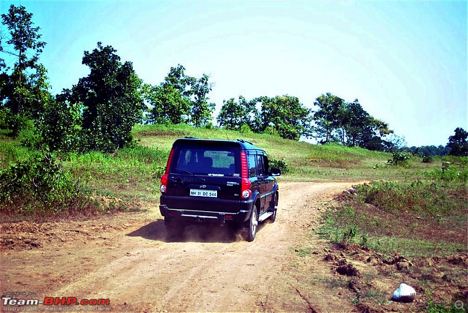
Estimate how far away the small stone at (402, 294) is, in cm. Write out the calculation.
Edge pixels: (392, 293), (416, 293)
True span ≈ 31.8 cm
Apparent span = 416 − 392 = 24 px
Focal length ≈ 440 px
Distance = focal length × true span ÷ apparent span = 440 × 31.8 ÷ 24 = 583.0 cm
